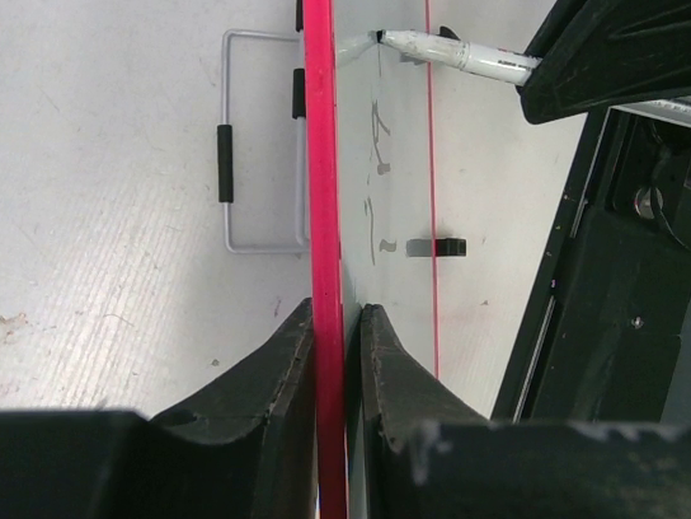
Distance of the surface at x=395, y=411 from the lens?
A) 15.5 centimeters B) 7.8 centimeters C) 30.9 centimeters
B
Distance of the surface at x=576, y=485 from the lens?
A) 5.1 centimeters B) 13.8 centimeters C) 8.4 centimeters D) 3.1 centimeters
D
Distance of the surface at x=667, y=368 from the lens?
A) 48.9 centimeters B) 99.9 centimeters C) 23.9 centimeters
A
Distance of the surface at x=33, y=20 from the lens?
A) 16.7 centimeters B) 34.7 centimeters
B
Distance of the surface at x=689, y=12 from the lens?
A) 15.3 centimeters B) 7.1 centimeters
A
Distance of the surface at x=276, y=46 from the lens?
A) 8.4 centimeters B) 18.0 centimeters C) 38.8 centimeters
C
